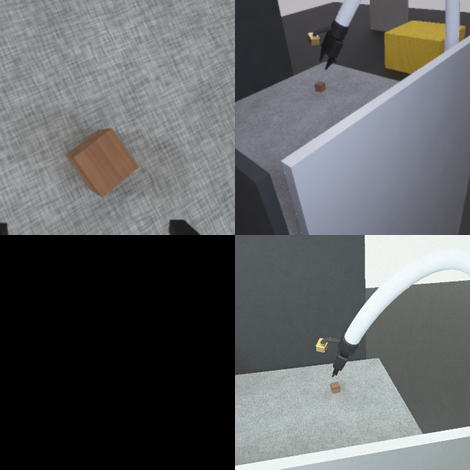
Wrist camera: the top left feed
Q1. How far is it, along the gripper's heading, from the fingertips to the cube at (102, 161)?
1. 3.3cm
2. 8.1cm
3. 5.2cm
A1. 2

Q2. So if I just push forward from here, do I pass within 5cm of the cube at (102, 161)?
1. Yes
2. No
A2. 1

